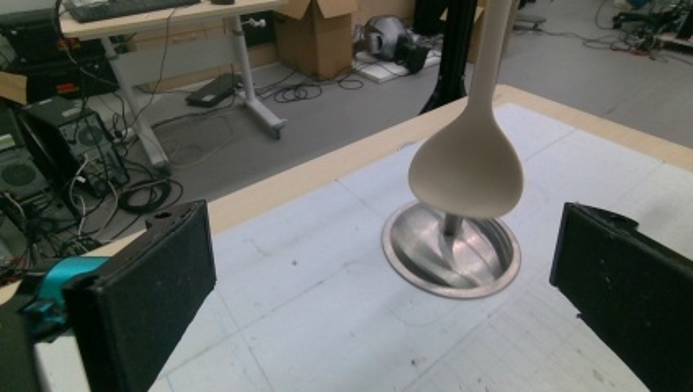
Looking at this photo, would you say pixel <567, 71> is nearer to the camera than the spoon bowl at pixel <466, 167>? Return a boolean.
False
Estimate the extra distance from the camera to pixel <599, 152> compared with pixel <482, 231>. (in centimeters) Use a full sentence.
The depth of pixel <599, 152> exceeds that of pixel <482, 231> by 13.2 cm.
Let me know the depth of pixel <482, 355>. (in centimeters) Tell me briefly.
The distance between the lens and pixel <482, 355> is 29.6 cm.
